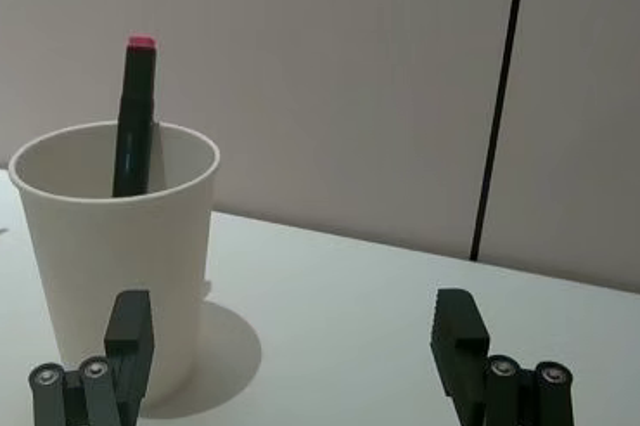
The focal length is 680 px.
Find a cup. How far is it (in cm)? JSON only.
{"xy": [99, 246], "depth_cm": 25.7}
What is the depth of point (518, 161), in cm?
40.2
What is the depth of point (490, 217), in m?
0.422
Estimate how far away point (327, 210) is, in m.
0.463
